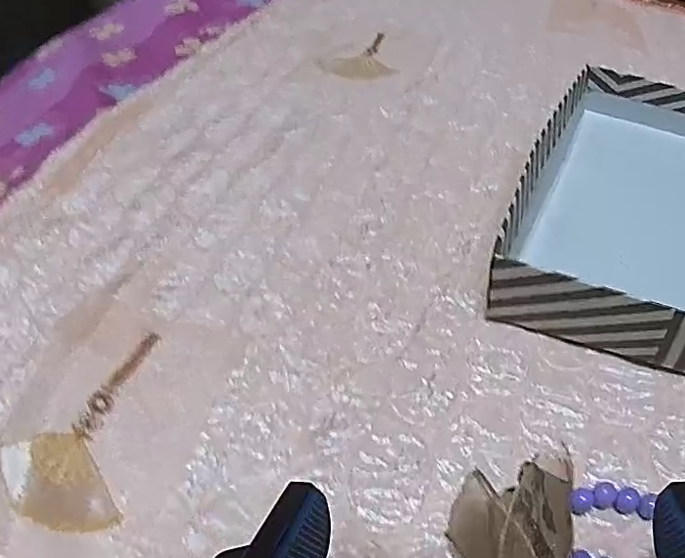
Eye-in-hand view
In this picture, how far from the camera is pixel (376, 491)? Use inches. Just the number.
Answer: 8.1
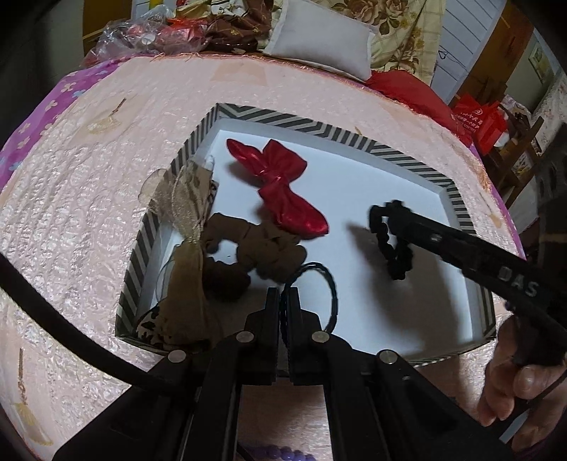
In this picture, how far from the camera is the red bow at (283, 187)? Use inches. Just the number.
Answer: 6.3
